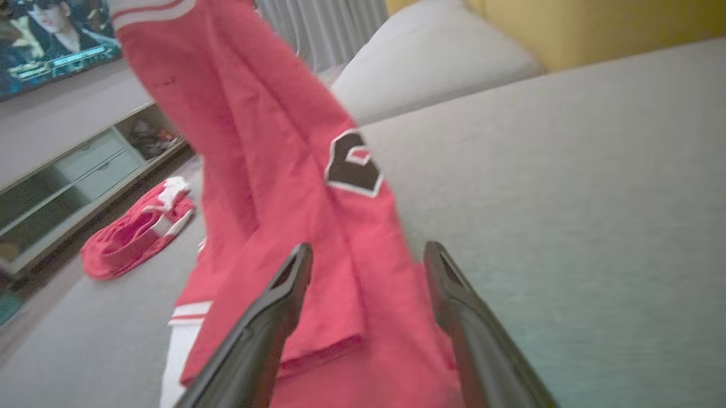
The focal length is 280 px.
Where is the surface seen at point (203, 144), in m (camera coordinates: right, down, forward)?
(-0.127, -0.066, 0.221)

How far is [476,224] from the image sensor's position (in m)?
0.196

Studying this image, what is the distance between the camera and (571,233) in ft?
0.550

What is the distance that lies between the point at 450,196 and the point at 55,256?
8.680 feet

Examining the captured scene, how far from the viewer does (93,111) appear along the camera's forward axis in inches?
79.44

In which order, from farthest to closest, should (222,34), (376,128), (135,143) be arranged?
(135,143), (376,128), (222,34)

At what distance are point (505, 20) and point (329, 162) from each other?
98.4cm

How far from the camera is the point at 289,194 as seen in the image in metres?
0.196

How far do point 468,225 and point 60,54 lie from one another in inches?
116.38

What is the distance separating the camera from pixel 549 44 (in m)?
0.533

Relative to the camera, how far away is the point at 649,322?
0.126 metres

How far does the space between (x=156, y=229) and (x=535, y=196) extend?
1.363 ft

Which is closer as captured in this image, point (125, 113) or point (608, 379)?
point (608, 379)

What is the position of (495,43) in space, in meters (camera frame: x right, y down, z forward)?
(0.305, -0.424, 0.636)

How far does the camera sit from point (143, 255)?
0.347 metres

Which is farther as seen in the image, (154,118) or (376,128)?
(154,118)

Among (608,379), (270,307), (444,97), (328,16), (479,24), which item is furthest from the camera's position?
(328,16)

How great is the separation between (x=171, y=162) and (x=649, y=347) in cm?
300.8

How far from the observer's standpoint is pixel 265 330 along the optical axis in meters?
0.073

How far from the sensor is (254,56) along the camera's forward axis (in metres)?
0.205

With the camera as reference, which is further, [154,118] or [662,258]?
[154,118]

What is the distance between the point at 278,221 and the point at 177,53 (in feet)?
0.507

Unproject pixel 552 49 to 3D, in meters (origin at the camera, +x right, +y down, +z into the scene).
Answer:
(0.366, -0.344, 0.528)
